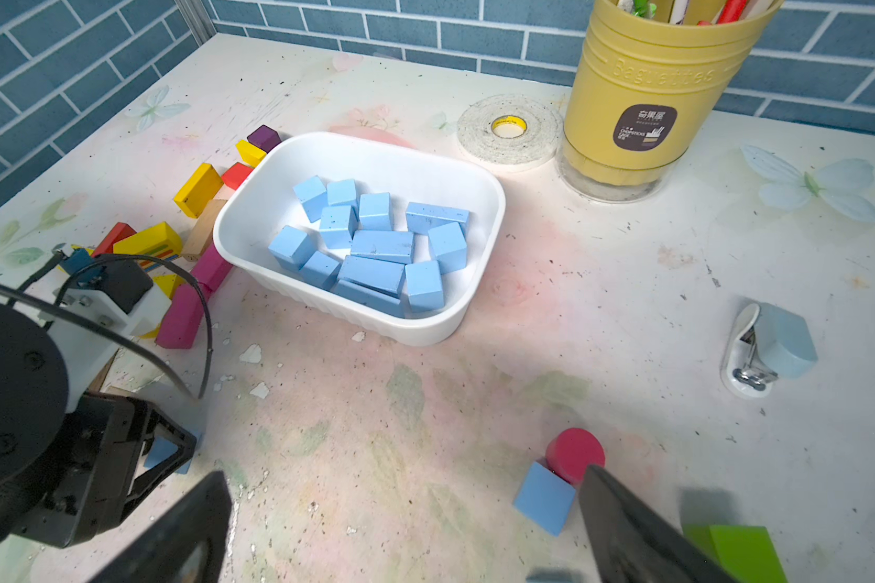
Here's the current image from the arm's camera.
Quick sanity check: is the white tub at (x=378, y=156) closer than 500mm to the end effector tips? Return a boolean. True
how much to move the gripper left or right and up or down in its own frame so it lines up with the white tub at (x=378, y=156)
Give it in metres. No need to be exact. Left: 0.02m; up: 0.03m
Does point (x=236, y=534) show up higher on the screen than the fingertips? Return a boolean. False
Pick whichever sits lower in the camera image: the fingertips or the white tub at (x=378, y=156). The fingertips
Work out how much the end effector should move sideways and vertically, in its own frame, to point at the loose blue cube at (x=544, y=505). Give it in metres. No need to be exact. Right: 0.10m; down: 0.14m
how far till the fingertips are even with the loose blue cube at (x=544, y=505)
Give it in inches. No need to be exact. Approximately 3in
